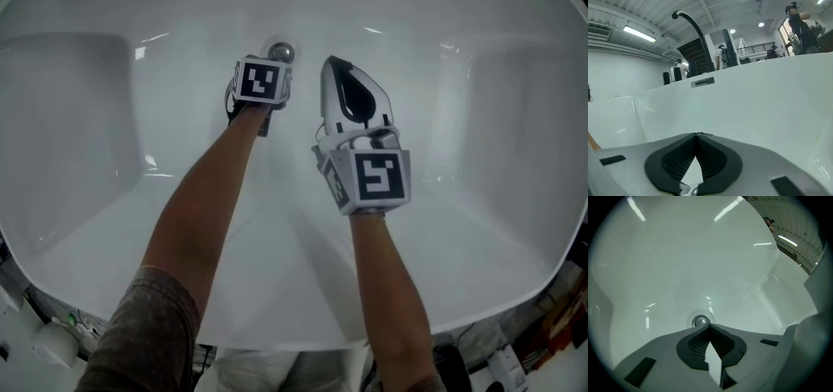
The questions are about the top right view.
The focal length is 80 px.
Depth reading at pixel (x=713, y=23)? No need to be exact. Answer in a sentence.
The depth is 213 cm.

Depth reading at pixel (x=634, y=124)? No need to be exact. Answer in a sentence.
The depth is 59 cm.

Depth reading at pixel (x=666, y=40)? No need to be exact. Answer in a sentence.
The depth is 252 cm.

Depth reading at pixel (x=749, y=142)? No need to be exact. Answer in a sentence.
The depth is 32 cm.

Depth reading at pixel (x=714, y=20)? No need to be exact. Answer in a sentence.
The depth is 221 cm.

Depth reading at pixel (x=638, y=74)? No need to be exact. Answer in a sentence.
The depth is 244 cm.

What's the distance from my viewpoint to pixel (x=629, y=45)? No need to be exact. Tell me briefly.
Somewhere near 182 cm.

